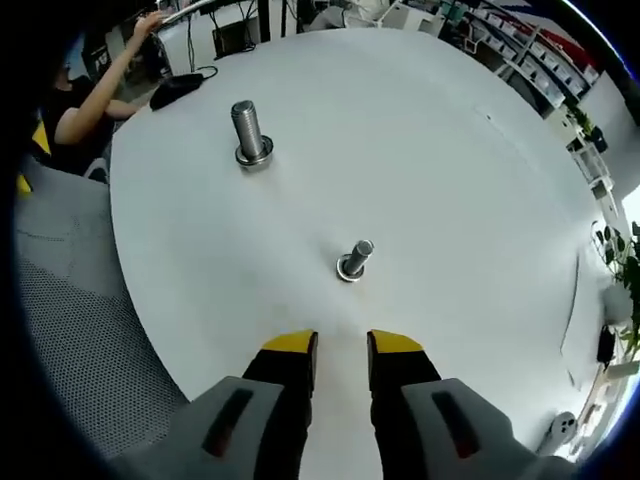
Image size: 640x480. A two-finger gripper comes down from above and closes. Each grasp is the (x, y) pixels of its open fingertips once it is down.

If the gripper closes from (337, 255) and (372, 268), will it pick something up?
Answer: Yes

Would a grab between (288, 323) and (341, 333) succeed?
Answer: No

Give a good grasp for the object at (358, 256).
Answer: [[356, 283], [358, 239]]

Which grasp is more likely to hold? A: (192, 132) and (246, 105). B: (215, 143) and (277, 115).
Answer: B

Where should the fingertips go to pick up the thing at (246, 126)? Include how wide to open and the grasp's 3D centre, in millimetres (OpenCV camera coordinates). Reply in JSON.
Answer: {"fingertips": [[223, 142], [276, 125]], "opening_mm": 49, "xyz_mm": [-71, -92, 155]}

